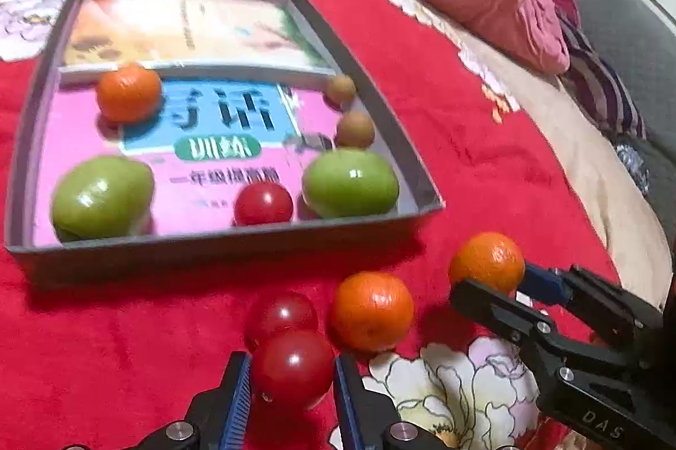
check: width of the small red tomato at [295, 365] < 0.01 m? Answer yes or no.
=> no
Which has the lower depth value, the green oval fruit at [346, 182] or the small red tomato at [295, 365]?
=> the small red tomato
